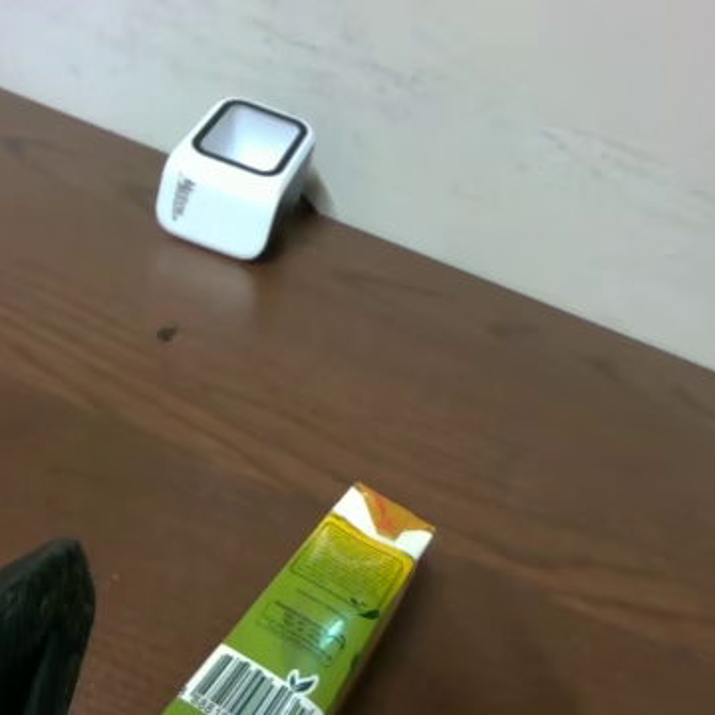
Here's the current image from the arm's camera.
lateral gap from the fingertips to the barcode - 0.05 m to the left.
jaw tips to the barcode forward along the gripper's pointing direction - 0.05 m.
the barcode vertical displacement from gripper boresight, wrist camera - 0.09 m down.
